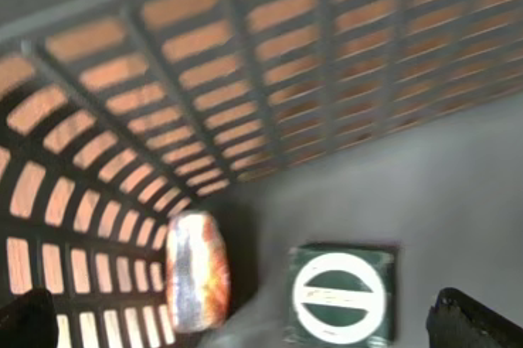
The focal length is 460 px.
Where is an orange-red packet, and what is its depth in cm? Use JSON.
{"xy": [197, 270], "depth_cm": 29.3}
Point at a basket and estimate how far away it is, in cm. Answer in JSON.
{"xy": [206, 68], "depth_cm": 20.5}
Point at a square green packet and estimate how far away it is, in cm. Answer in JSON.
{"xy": [343, 299], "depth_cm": 29.6}
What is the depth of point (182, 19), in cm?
17.3
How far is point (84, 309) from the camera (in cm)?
23.0
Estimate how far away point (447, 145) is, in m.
0.337
